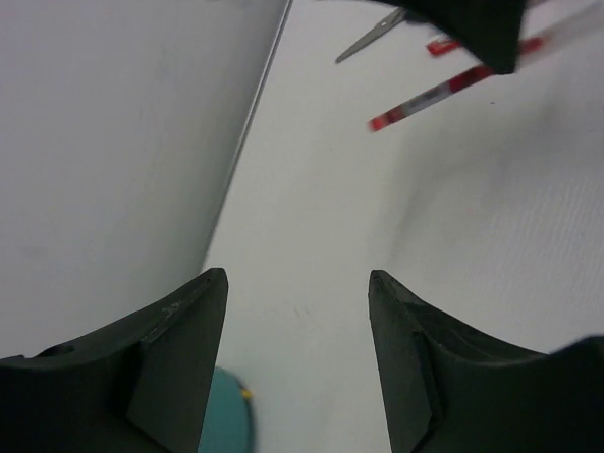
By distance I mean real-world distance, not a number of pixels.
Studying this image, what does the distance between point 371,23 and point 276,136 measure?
17.6cm

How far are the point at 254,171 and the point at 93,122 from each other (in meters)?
0.222

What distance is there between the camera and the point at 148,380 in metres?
0.082

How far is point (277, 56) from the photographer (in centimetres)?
57.3

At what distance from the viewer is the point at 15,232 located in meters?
0.511

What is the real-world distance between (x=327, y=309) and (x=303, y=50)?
34.5 centimetres

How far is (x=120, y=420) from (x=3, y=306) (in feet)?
1.896

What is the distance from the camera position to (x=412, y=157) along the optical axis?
14.10 inches

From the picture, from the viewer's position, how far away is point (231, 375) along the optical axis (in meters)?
0.474

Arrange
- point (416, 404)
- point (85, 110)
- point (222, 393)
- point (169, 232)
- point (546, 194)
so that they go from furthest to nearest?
point (169, 232) > point (85, 110) > point (222, 393) > point (546, 194) > point (416, 404)

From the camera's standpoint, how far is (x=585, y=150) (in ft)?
0.836

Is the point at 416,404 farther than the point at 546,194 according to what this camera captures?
No

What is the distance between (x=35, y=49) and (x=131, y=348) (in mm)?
552

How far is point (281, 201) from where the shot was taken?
1.603 ft

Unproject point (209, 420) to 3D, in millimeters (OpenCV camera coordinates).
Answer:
(-90, 188, 381)

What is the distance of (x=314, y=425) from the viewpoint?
370 millimetres

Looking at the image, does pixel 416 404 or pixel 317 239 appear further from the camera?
pixel 317 239

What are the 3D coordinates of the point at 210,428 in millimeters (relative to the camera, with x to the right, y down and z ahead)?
(-88, 194, 378)

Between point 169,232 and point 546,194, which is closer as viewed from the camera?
point 546,194

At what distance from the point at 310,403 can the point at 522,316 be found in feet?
0.705

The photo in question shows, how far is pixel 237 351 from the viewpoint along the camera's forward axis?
19.07 inches

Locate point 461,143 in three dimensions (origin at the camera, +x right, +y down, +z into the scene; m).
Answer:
(0.131, -0.068, 0.324)

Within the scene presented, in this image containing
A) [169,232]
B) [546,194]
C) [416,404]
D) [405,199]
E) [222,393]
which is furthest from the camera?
[169,232]
